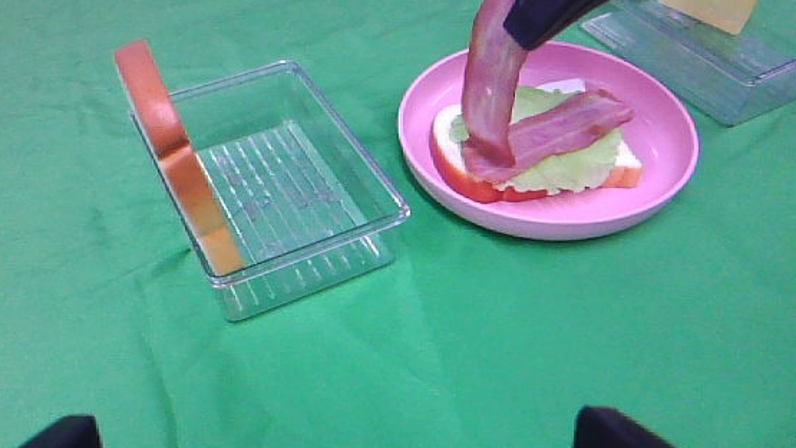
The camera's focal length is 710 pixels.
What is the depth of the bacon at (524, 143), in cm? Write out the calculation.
Real size ≈ 12.6 cm
Opposite edges: (468, 168), (621, 103)
Apparent size = √((621 - 468)² + (168 - 103)²) = 166 px
Distance from the camera = focal length × real size / apparent size = 710 × 12.6 / 166 = 53.9 cm
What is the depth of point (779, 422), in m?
0.39
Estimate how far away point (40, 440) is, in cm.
10.6
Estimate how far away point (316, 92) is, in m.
0.52
